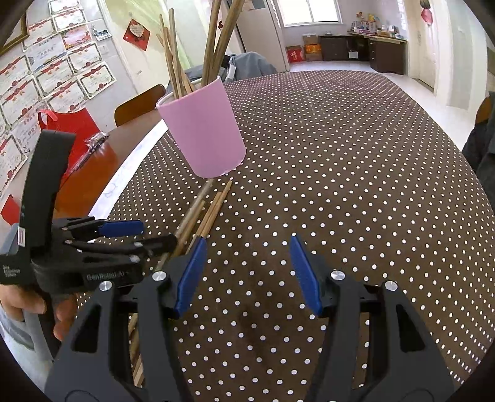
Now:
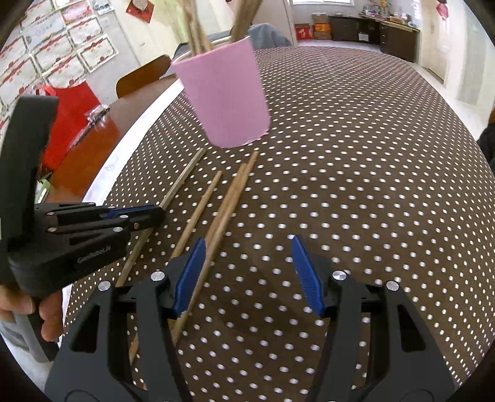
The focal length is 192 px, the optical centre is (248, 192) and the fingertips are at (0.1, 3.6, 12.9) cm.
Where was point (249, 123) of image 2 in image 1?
[223, 156]
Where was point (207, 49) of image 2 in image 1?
[186, 89]
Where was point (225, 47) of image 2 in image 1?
[199, 90]
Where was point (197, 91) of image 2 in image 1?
[179, 131]
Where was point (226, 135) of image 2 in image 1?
[205, 167]
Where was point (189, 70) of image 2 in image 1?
[171, 112]
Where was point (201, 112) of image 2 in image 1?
[184, 149]
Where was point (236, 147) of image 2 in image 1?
[214, 177]
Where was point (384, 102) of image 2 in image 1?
[362, 124]
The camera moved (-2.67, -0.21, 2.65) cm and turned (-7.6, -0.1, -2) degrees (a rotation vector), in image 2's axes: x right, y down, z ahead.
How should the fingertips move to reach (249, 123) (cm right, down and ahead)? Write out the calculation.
Match in image 1: (223, 156)
Lens distortion: small
Corrected for the turn = (223, 156) rotated by (7.6, 0.1, 2) degrees = (224, 128)
Shift in x = 224 - 249 = -25 px
Pixels from centre = 224 - 248 = -24 px
Depth = (focal length · move right - pixels from centre · move ahead) / shift = (192 · (-2.67) - (-24) · 2.65) / (-25) = (-512.64 - (-63.6)) / (-25) = -449.04 / (-25) = 18.0 cm
Right of the camera ≈ 0.1 cm
Down from the camera ≈ -6.8 cm
Offset = (right, down, depth) - fingertips = (0.1, -6.8, 18.0) - (0.1, 3.6, 12.9) = (0.0, -10.4, 5.1) cm
Is that point where the fingertips would close? no
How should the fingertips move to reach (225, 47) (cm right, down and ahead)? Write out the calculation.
Match in image 1: (199, 90)
Lens distortion: too large to triangulate
Depth ≈ 12.0 cm
Right of the camera ≈ -1.8 cm
Down from the camera ≈ -11.6 cm
Offset = (right, down, depth) - fingertips = (-1.8, -11.6, 12.0) - (0.1, 3.6, 12.9) = (-1.9, -15.2, -0.9) cm
Is that point where the fingertips would close? no
